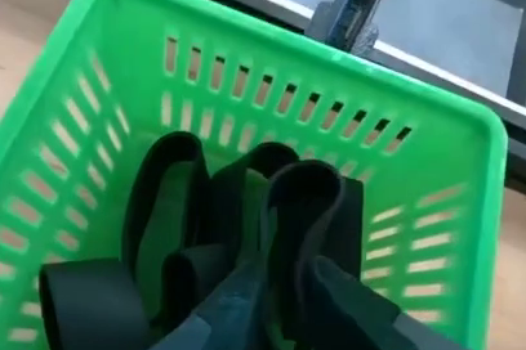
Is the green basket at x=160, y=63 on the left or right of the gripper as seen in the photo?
left
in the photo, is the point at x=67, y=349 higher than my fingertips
no
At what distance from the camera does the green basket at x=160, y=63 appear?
roughly 120 mm
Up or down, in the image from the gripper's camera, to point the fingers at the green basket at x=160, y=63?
up
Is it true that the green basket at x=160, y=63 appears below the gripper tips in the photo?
no
